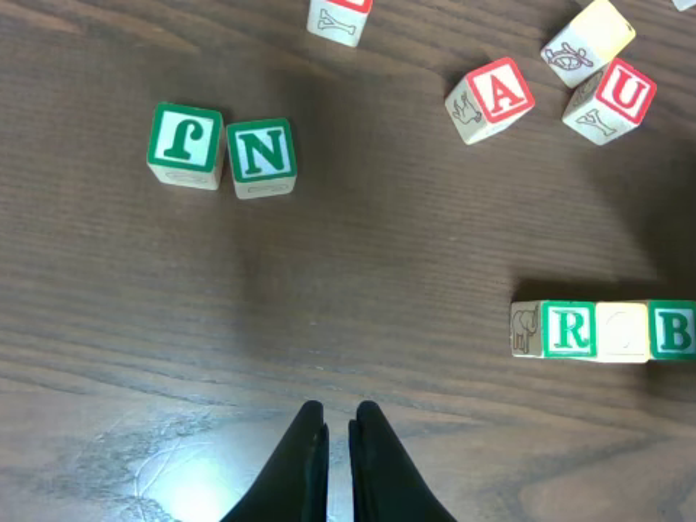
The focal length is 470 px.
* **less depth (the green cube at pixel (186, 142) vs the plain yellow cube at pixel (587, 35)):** the green cube
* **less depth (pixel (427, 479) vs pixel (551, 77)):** pixel (427, 479)
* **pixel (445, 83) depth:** 0.271 m
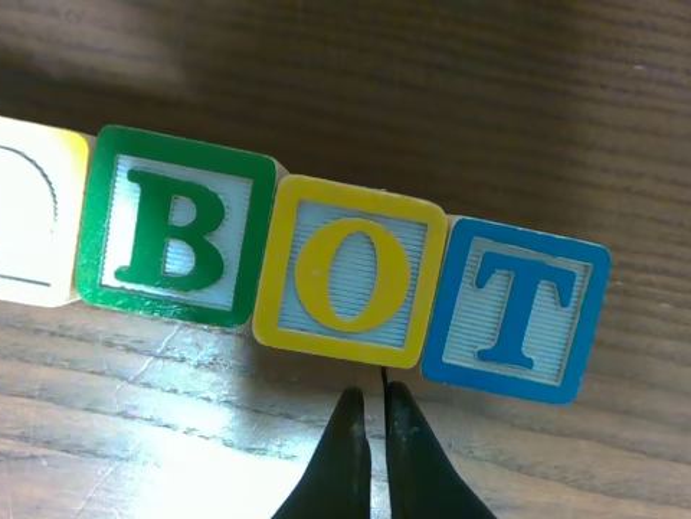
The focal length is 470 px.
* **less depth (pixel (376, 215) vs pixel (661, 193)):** pixel (376, 215)
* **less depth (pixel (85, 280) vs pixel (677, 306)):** pixel (85, 280)
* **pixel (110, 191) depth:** 0.078 m
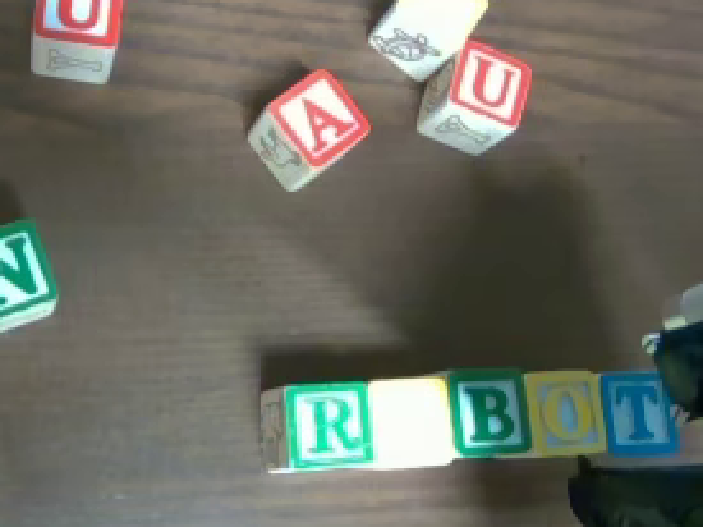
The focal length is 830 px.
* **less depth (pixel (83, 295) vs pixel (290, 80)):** pixel (83, 295)
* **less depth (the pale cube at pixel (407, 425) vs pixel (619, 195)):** the pale cube at pixel (407, 425)
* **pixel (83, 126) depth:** 0.303 m
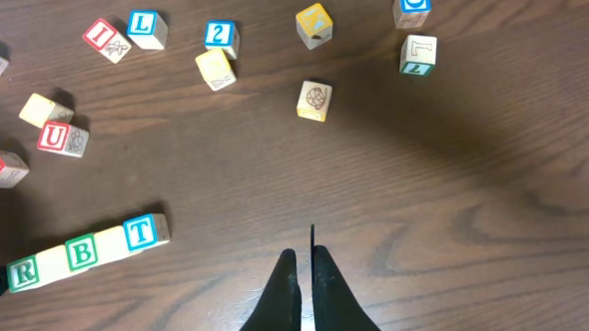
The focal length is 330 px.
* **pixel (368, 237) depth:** 0.333 m
